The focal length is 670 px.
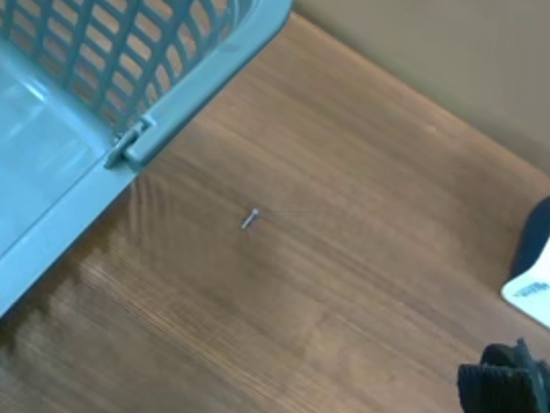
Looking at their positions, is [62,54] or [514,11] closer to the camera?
[62,54]

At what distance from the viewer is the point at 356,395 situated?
0.58 m

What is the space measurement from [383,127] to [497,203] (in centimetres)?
13.6

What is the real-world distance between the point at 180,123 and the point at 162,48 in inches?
6.92

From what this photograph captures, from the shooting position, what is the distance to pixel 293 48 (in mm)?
707

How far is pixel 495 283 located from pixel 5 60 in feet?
1.64

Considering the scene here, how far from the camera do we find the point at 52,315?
508 mm

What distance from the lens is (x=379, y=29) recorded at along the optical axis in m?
0.71

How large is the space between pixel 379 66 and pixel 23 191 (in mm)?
412

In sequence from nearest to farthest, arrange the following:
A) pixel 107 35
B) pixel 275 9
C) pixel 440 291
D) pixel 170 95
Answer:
pixel 170 95 → pixel 275 9 → pixel 107 35 → pixel 440 291

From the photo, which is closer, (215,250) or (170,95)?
(170,95)

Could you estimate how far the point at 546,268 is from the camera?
63.6 cm

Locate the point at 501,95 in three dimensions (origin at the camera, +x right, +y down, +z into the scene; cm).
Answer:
(22.4, -11.5, 71.8)

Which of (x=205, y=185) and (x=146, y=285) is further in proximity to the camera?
(x=205, y=185)

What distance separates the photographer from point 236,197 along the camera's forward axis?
24.11 inches

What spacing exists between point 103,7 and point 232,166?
21.4cm

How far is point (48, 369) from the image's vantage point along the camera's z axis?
0.49m

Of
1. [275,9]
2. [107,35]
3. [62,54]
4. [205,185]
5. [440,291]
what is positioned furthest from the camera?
[440,291]

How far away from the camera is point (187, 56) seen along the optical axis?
17.01 inches

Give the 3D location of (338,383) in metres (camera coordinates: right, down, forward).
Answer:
(0.048, 0.145, 0.583)

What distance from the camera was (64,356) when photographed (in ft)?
1.64

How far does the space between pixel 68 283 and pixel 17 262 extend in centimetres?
28.5

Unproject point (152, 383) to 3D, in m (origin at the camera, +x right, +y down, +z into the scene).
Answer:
(-0.097, 0.138, 0.521)
